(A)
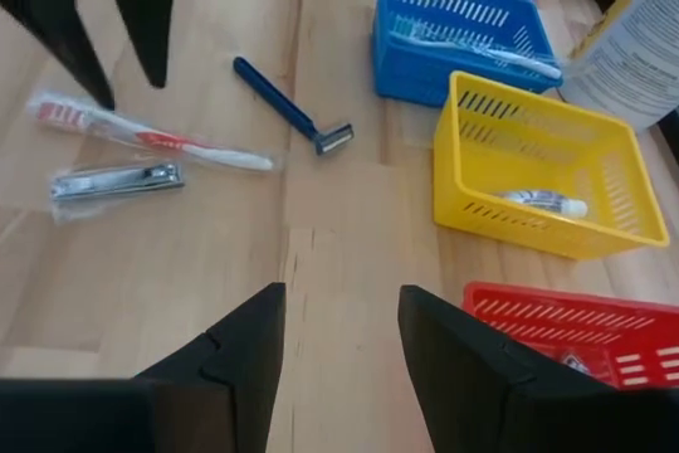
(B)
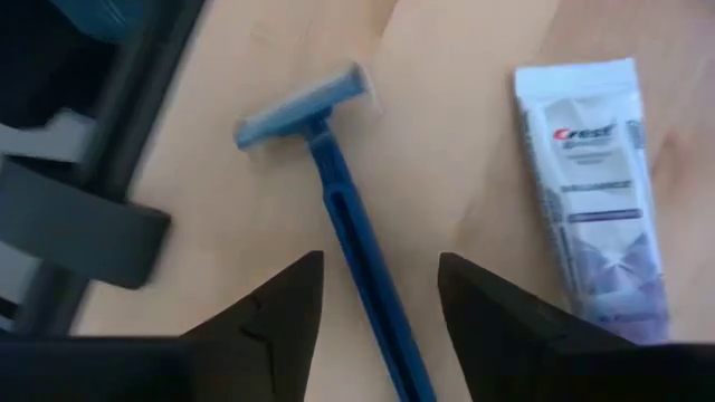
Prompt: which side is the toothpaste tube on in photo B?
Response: right

